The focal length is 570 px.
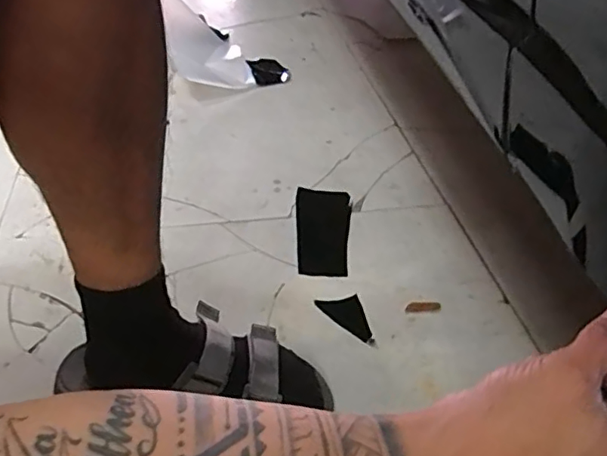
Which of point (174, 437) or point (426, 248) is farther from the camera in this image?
point (426, 248)

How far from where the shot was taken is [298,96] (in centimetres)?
106.6

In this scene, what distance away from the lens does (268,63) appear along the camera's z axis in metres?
1.11

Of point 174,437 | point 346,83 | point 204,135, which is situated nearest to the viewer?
point 174,437

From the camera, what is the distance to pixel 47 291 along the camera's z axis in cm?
63.9

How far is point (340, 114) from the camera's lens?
3.326ft

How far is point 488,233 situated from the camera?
0.77m

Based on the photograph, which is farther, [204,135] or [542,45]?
[204,135]

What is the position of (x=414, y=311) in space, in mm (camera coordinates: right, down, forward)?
(126, 95, 646)

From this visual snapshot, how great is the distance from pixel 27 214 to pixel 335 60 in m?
0.69

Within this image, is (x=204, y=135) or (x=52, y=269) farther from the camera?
(x=204, y=135)

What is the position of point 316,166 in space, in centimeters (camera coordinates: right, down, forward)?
(2.0, -9.4, 86.6)

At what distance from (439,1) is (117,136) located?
0.25 metres

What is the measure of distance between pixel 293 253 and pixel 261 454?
0.47m

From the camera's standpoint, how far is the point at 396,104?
1.03 metres

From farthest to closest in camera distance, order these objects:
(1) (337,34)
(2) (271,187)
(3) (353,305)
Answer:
(1) (337,34), (2) (271,187), (3) (353,305)

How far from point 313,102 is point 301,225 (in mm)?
375

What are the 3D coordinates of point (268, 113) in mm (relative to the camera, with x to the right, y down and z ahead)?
(-61, -200, 994)

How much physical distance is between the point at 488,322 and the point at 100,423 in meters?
0.49

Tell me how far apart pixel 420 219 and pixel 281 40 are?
66.4cm

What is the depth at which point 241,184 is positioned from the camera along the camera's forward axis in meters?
0.82

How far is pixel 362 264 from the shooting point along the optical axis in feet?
2.31

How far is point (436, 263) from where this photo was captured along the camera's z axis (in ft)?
2.35
